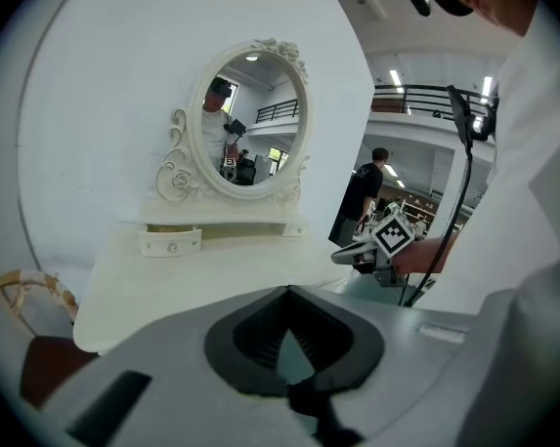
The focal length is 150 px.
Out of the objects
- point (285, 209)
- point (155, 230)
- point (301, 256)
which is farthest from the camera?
point (285, 209)

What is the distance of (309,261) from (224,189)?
478mm

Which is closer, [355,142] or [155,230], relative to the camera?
[155,230]

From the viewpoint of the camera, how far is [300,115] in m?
0.664

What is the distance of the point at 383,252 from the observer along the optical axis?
0.275m

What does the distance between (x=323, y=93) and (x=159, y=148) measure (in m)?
0.883

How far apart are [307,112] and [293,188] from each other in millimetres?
420

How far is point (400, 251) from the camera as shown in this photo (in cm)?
25.6

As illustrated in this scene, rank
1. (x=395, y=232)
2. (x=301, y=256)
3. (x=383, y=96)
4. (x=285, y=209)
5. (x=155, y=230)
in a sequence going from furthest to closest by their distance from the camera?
1. (x=383, y=96)
2. (x=285, y=209)
3. (x=301, y=256)
4. (x=155, y=230)
5. (x=395, y=232)

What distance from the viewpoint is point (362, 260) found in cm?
31.2

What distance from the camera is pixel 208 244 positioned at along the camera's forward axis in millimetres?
520

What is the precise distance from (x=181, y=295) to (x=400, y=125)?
14.309 ft

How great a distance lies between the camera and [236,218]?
0.575m

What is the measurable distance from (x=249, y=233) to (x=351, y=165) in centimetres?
108.6

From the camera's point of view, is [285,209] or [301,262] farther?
[285,209]

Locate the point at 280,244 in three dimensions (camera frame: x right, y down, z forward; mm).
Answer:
(5, 101, 703)

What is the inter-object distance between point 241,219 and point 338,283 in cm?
47.1

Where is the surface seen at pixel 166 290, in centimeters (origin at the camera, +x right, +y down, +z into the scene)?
(-27.8, 16.7, 29.5)

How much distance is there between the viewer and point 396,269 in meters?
0.272

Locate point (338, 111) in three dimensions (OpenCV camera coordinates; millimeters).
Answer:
(400, -761, 813)

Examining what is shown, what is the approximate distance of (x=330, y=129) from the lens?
2.740ft

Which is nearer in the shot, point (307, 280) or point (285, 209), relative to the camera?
point (307, 280)

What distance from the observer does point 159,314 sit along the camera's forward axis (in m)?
0.236
